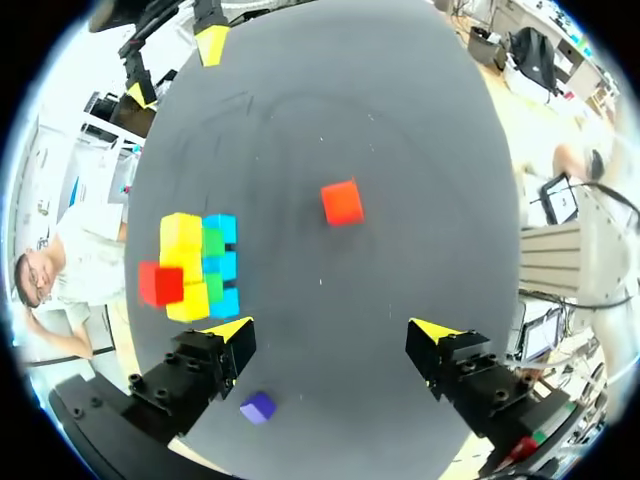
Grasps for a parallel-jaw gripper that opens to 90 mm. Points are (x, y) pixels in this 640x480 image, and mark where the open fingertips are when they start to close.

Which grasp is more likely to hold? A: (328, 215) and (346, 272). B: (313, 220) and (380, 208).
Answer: B

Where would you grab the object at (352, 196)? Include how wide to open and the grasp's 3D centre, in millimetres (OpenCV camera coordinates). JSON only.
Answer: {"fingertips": [[318, 213], [372, 201]], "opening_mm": 53, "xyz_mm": [15, -35, 197]}

